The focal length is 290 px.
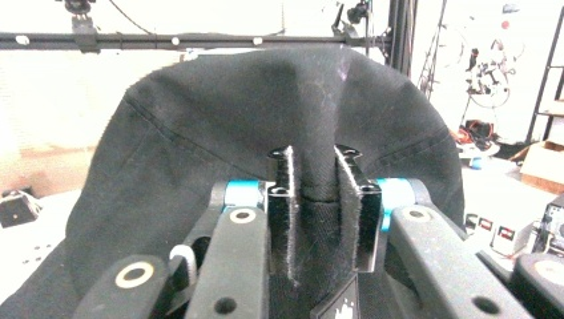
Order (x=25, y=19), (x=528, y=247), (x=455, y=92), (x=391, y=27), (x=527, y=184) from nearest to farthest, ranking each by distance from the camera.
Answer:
(x=25, y=19)
(x=391, y=27)
(x=528, y=247)
(x=527, y=184)
(x=455, y=92)

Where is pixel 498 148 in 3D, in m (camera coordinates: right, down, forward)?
(2.029, -0.104, 2.689)

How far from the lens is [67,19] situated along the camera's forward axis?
74.1 centimetres

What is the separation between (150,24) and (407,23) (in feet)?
2.926

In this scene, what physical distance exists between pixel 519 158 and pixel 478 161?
385 mm

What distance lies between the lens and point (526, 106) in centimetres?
268.6

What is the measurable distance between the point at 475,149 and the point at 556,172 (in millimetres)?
630

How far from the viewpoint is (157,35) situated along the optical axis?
823 millimetres

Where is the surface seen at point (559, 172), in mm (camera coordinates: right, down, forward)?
(1949, 91, 2018)

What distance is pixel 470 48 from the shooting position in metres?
2.539

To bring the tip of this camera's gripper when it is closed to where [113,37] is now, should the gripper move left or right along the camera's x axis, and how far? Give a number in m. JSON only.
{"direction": "left", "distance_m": 0.464}

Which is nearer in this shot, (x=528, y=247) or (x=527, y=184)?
(x=528, y=247)

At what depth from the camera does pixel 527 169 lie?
2.167m

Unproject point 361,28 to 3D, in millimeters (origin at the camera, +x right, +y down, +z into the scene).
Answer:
(291, -478, 1053)

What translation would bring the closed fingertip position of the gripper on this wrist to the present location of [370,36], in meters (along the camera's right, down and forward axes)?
(0.317, -0.457, 0.944)

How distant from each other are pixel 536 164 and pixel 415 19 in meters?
1.812

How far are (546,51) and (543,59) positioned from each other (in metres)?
0.066

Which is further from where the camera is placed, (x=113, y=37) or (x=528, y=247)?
(x=528, y=247)

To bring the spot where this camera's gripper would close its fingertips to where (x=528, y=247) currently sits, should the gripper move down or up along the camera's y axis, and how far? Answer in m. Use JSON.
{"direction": "down", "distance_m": 0.420}

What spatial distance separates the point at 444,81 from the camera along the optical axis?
2.553m

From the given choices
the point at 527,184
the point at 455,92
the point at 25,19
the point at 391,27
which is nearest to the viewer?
the point at 25,19

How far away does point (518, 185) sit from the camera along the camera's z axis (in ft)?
7.263

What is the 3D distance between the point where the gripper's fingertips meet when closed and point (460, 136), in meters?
2.995

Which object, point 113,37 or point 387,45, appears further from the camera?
point 387,45

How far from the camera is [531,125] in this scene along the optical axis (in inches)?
104.75

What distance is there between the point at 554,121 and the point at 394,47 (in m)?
2.434

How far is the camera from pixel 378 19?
109.3 centimetres
